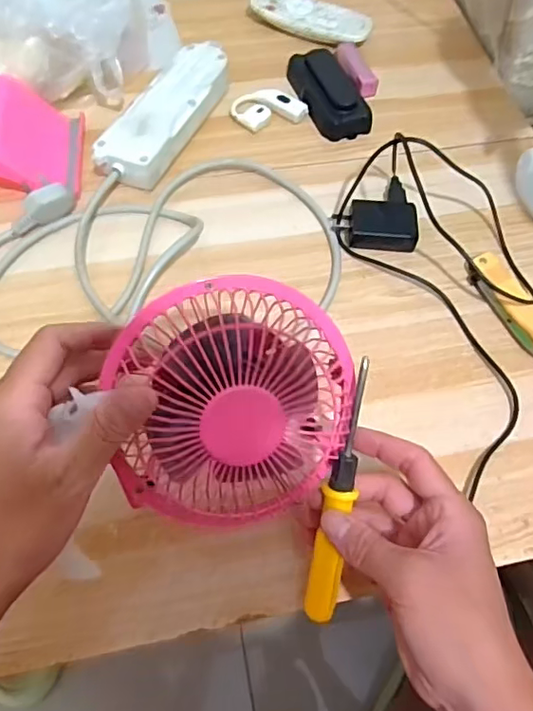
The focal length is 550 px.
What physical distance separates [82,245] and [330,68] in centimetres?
30.3

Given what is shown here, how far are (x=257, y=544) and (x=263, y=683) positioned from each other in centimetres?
51.4

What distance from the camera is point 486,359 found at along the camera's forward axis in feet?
1.331

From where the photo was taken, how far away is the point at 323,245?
448mm

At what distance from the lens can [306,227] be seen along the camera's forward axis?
1.495ft

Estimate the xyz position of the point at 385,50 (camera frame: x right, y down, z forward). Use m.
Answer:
(0.131, -0.334, 0.597)

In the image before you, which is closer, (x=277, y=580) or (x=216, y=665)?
(x=277, y=580)

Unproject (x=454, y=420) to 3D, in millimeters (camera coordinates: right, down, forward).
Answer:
(133, 46, 387)

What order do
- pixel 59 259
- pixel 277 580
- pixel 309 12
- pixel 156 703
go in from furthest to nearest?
pixel 156 703, pixel 309 12, pixel 59 259, pixel 277 580

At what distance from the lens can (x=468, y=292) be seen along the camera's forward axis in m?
0.435

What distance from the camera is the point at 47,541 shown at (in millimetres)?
228

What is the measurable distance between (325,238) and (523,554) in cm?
27.0

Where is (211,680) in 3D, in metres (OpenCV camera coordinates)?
(-0.117, 0.687, 1.162)

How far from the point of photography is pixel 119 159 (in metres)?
0.444

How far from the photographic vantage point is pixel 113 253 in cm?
44.4

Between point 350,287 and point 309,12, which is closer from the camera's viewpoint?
point 350,287

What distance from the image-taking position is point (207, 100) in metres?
0.489

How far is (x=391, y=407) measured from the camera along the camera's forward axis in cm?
38.6

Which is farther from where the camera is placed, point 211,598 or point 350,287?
point 350,287

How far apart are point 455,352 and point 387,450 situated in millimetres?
138

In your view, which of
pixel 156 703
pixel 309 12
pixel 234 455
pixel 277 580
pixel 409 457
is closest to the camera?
pixel 234 455

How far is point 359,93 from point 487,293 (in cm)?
23.9

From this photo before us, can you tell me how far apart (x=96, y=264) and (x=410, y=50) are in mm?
421
